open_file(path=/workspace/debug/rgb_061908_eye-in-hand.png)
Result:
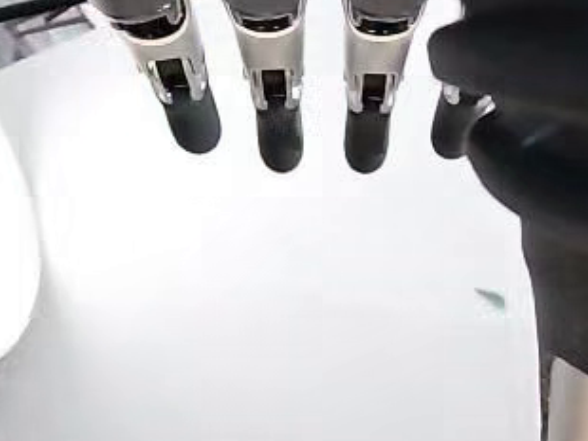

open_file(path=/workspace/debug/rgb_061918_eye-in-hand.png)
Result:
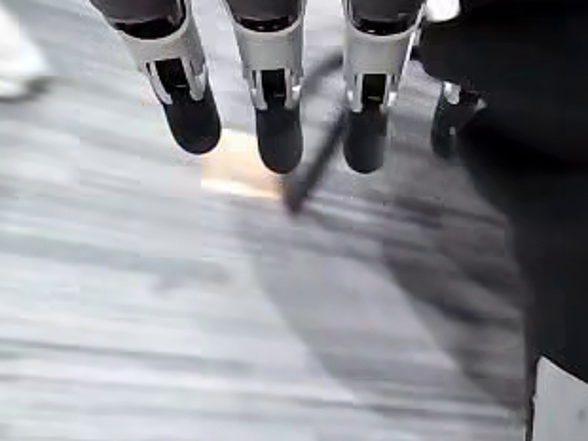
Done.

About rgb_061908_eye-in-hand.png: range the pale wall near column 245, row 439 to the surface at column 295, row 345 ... 11.0 centimeters
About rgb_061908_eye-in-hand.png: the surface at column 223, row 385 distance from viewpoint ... 59.4 centimeters
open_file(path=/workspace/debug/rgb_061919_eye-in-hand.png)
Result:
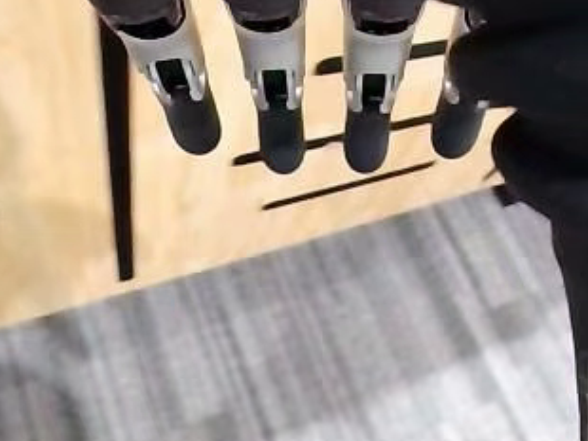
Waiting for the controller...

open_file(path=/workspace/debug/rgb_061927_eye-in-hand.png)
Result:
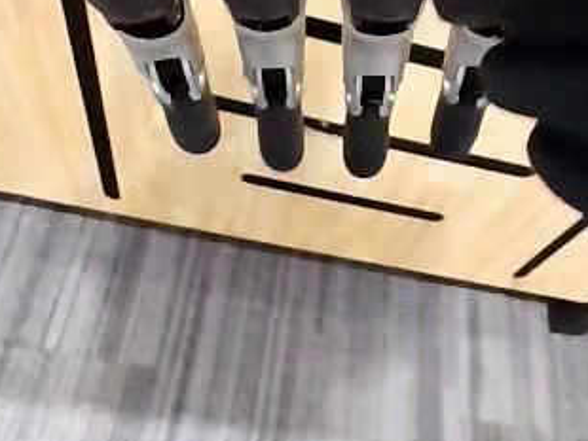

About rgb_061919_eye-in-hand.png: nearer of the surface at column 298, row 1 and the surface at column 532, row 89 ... the surface at column 532, row 89
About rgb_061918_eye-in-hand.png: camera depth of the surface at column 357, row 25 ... 14.1 centimeters
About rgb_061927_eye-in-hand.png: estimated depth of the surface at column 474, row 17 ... 6.4 centimeters
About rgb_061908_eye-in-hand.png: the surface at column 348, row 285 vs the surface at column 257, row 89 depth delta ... 46.7 centimeters
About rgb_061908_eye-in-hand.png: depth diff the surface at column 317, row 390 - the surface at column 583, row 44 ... 50.3 centimeters
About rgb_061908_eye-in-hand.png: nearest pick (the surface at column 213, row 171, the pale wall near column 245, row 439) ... the pale wall near column 245, row 439
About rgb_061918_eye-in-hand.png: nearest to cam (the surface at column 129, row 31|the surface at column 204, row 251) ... the surface at column 129, row 31
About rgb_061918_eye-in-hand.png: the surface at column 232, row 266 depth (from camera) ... 68.3 centimeters
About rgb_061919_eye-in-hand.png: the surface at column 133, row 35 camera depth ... 12.1 centimeters
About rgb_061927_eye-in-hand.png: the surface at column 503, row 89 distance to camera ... 6.5 centimeters
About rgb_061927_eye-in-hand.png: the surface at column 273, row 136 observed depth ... 17.3 centimeters
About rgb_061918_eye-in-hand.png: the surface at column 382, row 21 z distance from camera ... 13.5 centimeters
